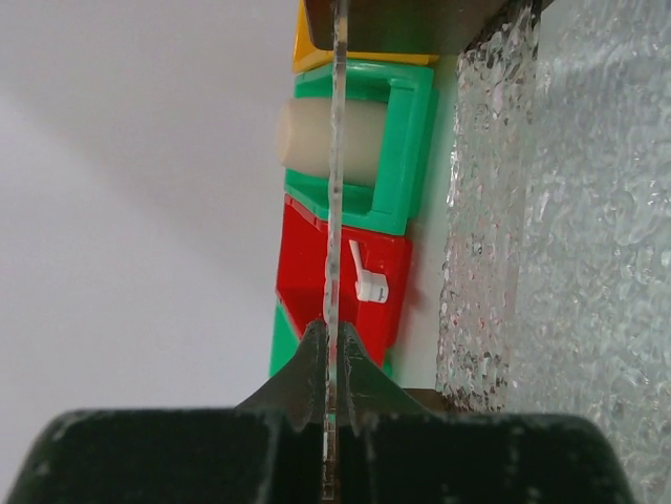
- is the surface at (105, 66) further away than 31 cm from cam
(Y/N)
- Y.
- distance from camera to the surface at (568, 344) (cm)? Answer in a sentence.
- The surface at (568, 344) sits about 20.5 cm away.
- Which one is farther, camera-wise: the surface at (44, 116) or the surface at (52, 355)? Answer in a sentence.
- The more distant is the surface at (52, 355).
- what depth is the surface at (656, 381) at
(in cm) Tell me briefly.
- 16.7 cm from the camera.
